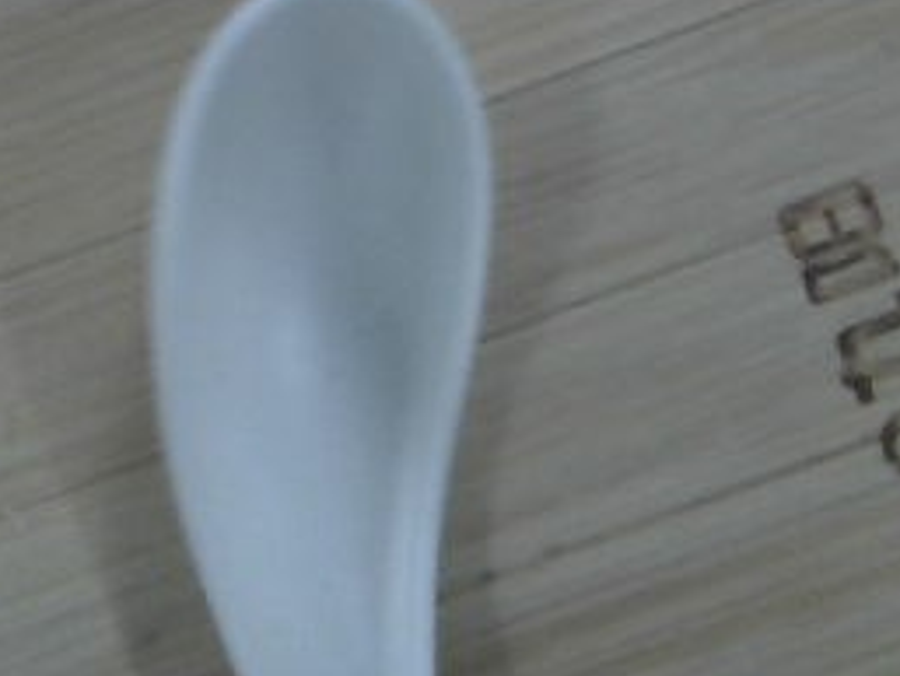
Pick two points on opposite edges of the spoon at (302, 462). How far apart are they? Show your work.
Real span: about 2.7 cm
Edges: (170, 456), (446, 469)
Span in the image = sqrt((446 - 170)^2 + (469 - 456)^2) = 276 px
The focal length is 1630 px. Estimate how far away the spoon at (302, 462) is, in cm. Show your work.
Depth = focal length * real span / span in the image = 1630 * 2.7 / 276 = 15.9 cm
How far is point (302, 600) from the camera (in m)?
0.153
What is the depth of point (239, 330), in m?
0.159
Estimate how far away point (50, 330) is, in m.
0.165
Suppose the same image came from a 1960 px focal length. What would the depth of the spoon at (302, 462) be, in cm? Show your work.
Depth = focal length * real span / span in the image = 1960 * 2.7 / 276 = 19.2 cm
